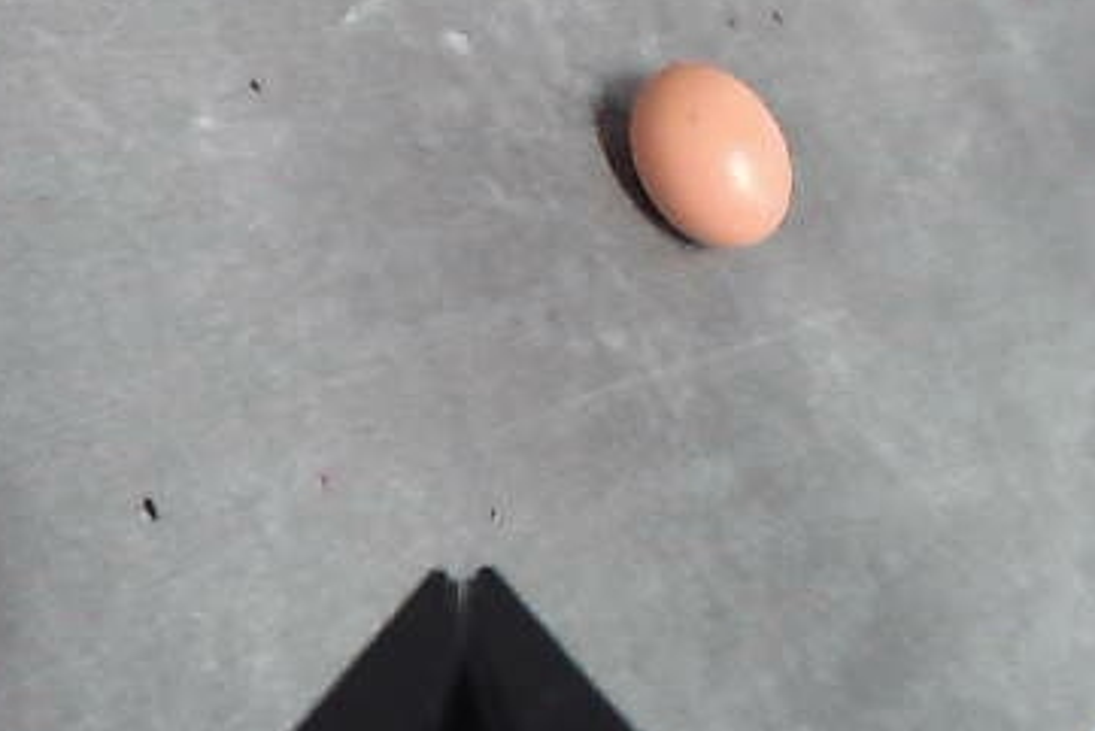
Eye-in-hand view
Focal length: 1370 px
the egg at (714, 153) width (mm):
51
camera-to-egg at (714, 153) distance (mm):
410
